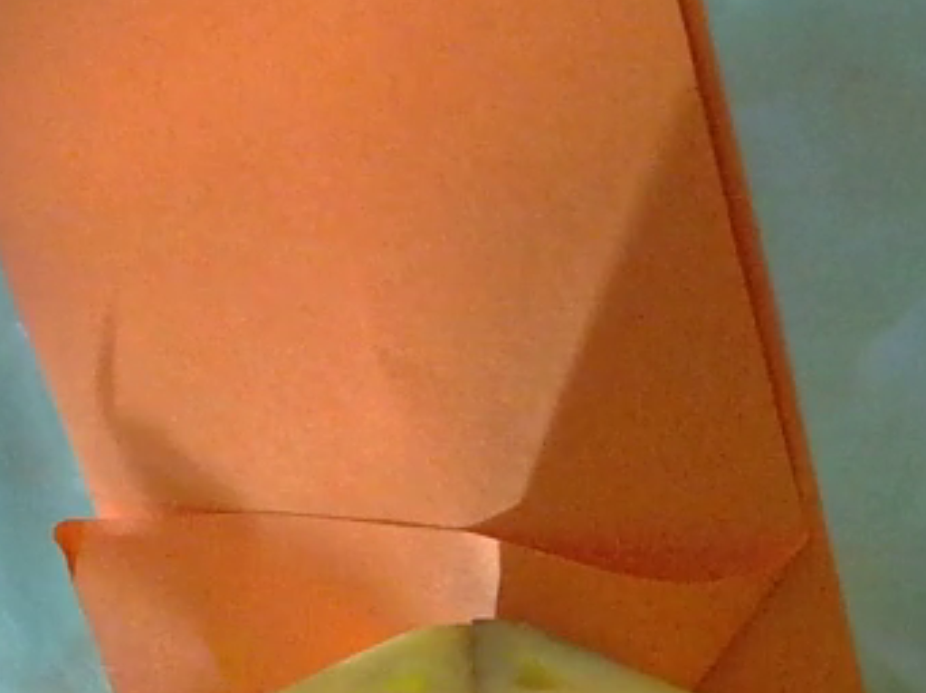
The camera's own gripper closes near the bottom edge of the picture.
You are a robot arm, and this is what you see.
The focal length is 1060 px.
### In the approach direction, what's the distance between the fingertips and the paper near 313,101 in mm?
14 millimetres.

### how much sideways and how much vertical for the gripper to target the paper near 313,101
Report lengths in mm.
Left 13 millimetres, then up 48 millimetres.

